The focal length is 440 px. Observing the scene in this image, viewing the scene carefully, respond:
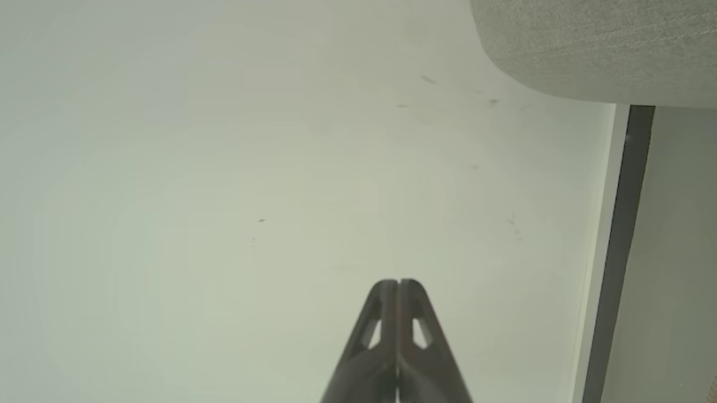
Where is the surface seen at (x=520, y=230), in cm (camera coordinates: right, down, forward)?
(25.3, 4.2, 66.1)

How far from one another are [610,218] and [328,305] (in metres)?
0.47

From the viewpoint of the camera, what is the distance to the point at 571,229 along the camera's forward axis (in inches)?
25.99

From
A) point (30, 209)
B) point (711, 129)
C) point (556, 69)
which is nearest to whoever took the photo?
point (556, 69)

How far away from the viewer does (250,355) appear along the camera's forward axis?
709 mm

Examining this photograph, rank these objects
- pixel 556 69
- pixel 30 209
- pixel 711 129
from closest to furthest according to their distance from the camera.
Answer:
1. pixel 556 69
2. pixel 711 129
3. pixel 30 209

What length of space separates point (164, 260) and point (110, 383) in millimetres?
253

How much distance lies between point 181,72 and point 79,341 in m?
0.44

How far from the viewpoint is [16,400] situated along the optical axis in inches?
28.09

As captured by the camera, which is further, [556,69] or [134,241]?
[134,241]

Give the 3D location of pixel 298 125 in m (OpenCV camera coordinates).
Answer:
(-0.080, -0.099, 0.619)

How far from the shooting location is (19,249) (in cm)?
65.0

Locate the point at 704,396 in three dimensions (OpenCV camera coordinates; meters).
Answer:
(0.483, 0.266, 0.507)

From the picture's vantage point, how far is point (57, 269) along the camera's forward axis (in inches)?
26.03

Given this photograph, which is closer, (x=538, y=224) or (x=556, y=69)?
(x=556, y=69)

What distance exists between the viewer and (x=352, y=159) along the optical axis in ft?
2.07

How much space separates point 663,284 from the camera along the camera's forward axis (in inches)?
23.70

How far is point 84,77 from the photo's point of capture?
59.8 centimetres

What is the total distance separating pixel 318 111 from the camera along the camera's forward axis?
2.017 feet

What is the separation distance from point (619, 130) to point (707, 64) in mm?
483

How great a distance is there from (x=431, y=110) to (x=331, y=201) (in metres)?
0.19

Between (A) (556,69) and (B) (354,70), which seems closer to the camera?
(A) (556,69)

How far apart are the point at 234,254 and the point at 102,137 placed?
220 mm
